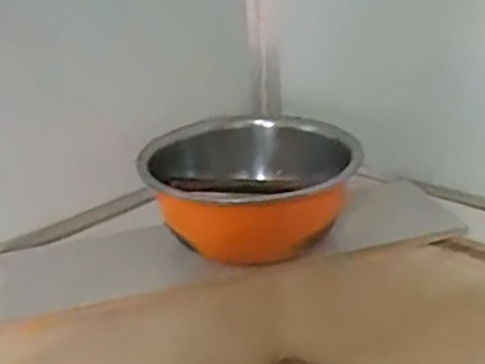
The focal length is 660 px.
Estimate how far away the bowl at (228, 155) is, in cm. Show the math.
Endpoints: (136, 160), (363, 160)
Physical size: about 20.5 cm
Size in the image = 363 - 136 = 227 px
Depth = focal length * physical size / size in the image = 660 * 20.5 / 227 = 59.6 cm
